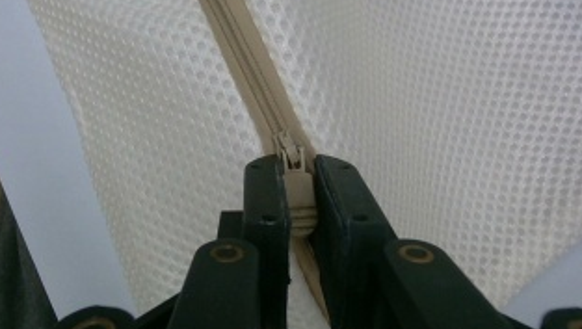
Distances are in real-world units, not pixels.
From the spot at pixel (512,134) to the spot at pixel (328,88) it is 8.8 centimeters.
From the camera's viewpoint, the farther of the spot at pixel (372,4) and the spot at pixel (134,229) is the spot at pixel (372,4).
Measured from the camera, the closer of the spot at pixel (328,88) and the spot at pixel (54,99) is the spot at pixel (328,88).
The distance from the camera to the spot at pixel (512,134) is 15.6 centimeters.
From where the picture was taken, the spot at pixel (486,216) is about 15.2 centimeters away.
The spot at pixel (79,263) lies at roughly 15.4 centimeters from the camera.
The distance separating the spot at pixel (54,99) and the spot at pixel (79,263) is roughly 7.0 centimeters.
